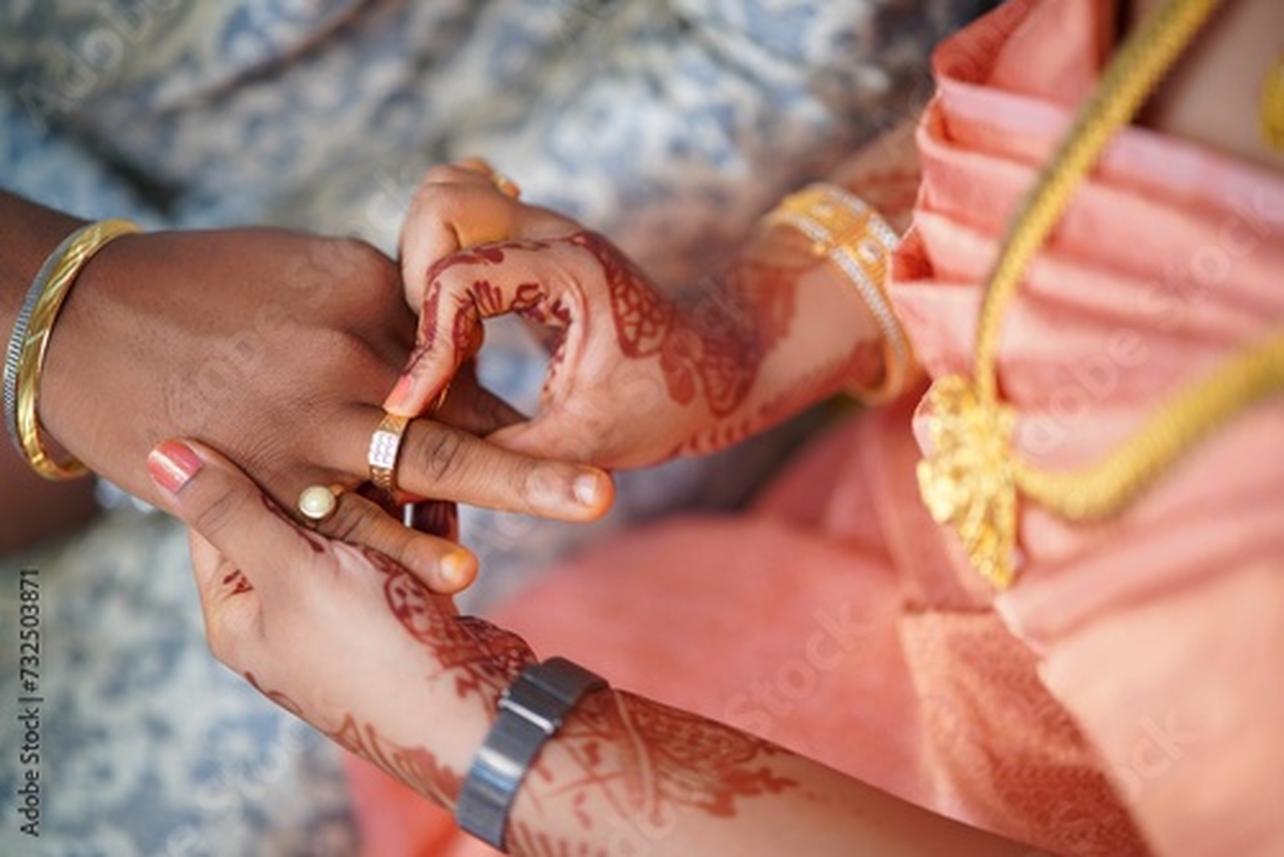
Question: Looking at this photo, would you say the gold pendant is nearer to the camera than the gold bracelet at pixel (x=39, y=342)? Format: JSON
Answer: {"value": true}

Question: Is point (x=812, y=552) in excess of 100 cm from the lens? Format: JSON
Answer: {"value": false}

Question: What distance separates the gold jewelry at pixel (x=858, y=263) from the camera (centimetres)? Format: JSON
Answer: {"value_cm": 59.7}

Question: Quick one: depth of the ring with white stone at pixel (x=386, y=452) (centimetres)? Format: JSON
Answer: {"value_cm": 51.4}

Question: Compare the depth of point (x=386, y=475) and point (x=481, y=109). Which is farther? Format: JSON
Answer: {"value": "point (x=481, y=109)"}

